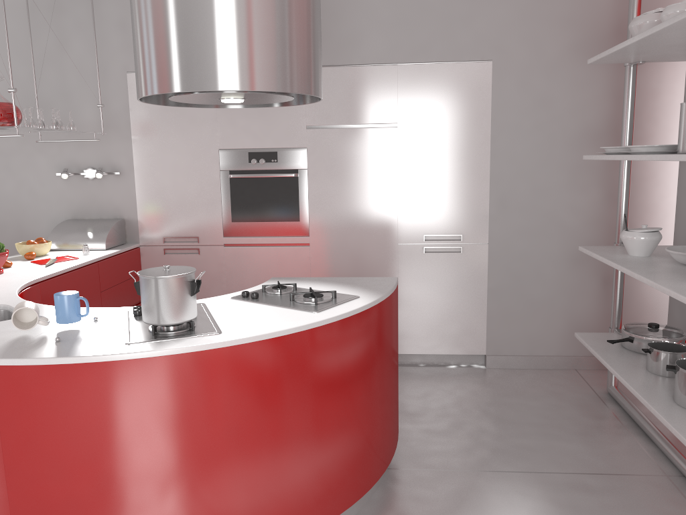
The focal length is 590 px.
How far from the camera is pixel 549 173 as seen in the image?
12.6 feet

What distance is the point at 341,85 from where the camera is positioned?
3862 mm

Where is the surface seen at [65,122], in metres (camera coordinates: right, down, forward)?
(-1.90, -0.92, 4.06)

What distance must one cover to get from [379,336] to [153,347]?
96 cm

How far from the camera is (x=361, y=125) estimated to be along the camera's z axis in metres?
3.91

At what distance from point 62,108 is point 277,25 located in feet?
9.20

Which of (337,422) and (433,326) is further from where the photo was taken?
(433,326)

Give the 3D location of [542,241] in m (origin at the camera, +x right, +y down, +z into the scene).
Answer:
(1.32, -0.11, 3.92)

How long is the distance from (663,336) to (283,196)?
2.41 metres

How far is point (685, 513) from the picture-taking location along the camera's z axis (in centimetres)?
240

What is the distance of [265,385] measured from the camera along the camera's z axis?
197cm

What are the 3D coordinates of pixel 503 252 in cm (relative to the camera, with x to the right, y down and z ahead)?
(107, -3, 396)

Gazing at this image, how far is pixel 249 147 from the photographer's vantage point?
398 cm

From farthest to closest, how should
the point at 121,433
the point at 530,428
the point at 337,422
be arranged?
1. the point at 530,428
2. the point at 337,422
3. the point at 121,433

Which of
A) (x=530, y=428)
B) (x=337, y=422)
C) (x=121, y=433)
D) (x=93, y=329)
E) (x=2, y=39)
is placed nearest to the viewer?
(x=121, y=433)

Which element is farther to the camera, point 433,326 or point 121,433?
point 433,326

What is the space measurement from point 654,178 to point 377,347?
2463mm

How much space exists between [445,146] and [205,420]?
259cm

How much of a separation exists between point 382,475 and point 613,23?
3009 mm

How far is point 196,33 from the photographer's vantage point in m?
1.78

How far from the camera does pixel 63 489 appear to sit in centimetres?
181

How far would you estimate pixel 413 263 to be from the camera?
4.02 m
